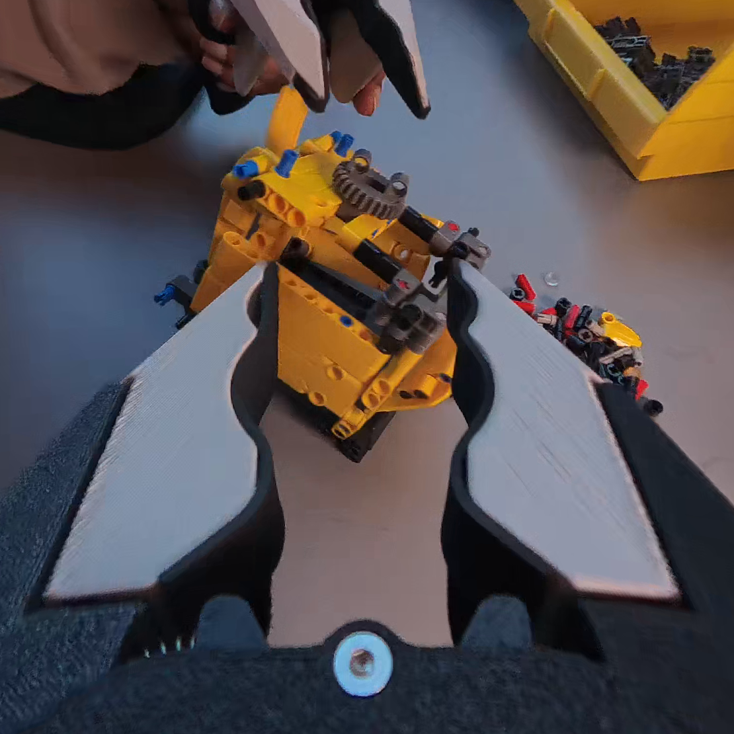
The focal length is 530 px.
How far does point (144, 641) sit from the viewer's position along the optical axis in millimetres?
62

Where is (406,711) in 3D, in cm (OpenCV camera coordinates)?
(0.4, 3.1, 5.2)

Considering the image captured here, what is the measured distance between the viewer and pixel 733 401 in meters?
0.265

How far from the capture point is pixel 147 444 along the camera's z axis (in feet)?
0.269

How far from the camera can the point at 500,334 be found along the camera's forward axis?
10.5 centimetres

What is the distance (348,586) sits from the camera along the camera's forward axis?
215mm

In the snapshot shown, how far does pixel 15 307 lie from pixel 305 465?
0.552 ft

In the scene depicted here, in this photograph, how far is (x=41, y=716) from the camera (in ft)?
0.168

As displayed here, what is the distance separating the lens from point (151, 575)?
0.215 feet

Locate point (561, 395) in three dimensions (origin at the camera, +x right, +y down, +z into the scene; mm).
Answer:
(33, 4, 91)

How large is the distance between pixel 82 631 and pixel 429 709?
0.038 m

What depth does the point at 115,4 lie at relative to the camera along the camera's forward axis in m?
0.271

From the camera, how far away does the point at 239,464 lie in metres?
0.079

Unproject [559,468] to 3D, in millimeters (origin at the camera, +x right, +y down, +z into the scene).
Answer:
(28, 14, 79)
